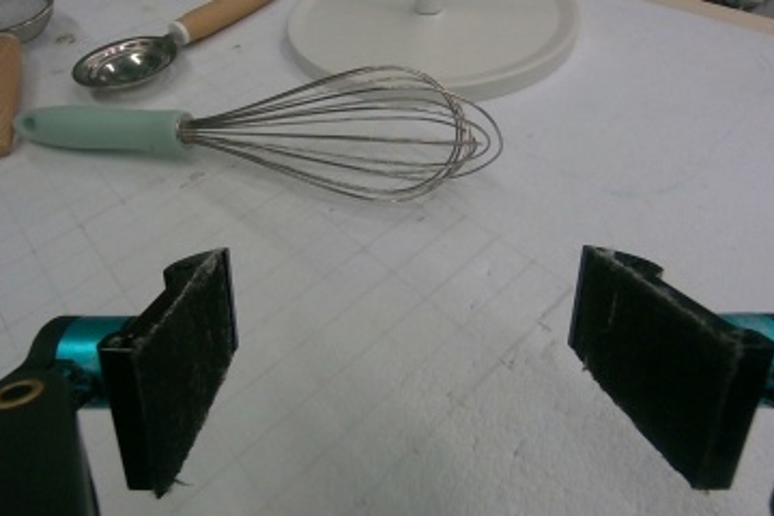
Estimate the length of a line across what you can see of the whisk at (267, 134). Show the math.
Actual size ≈ 28.6 cm
Endpoints: (20, 134), (499, 134)
Size in pixels = 499 - 20 = 479 px
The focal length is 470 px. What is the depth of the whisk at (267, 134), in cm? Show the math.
Depth = focal length × actual size / size in pixels = 470 × 28.6 / 479 = 28.1 cm
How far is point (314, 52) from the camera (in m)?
0.314
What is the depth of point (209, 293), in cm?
8.9
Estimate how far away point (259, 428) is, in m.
0.168
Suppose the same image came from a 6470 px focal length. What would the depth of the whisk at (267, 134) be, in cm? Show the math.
Depth = focal length × actual size / size in pixels = 6470 × 28.6 / 479 = 386.3 cm
